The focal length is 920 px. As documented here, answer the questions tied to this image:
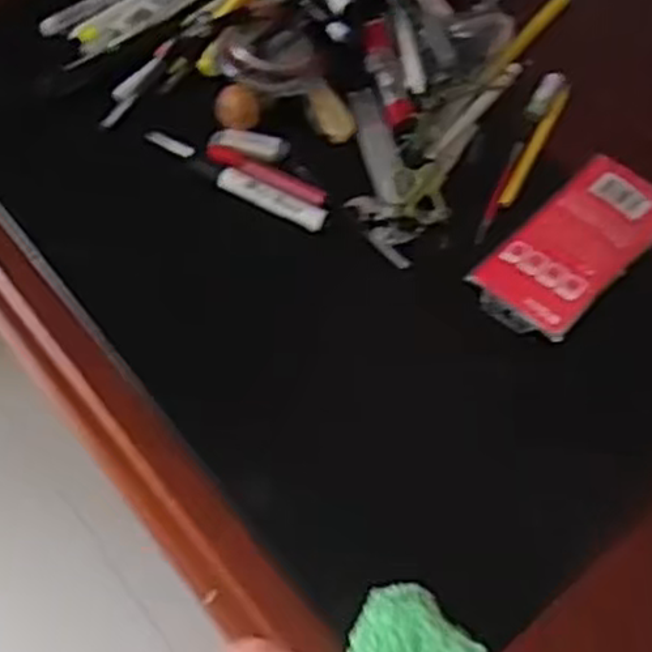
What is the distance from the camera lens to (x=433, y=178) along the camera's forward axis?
28.27 inches

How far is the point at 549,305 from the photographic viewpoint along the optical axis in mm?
662

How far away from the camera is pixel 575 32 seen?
828mm

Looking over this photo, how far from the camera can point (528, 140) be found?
74.5 centimetres

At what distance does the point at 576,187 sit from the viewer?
28.35 inches

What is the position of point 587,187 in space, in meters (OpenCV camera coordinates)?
(0.203, -0.108, 0.720)

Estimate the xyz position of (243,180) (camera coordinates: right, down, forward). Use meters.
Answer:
(-0.064, -0.113, 0.709)

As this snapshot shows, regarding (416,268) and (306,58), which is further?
(306,58)

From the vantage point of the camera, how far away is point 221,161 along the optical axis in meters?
0.72

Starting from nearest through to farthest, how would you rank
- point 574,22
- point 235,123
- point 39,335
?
point 39,335
point 235,123
point 574,22

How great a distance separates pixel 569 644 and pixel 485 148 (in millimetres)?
378

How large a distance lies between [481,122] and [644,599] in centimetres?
38.4

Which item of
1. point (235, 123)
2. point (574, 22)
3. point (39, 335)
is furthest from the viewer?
point (574, 22)

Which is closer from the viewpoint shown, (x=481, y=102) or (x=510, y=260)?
(x=510, y=260)

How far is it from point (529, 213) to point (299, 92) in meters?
0.21

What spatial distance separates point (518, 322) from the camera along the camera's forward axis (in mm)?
661

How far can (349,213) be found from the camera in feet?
2.29

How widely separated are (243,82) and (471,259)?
234 millimetres

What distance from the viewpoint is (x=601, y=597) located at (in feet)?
1.90

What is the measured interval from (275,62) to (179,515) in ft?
1.23

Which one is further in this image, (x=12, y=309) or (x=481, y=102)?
(x=481, y=102)

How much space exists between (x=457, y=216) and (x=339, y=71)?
17.4cm

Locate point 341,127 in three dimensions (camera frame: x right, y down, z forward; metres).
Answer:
(0.013, -0.161, 0.742)
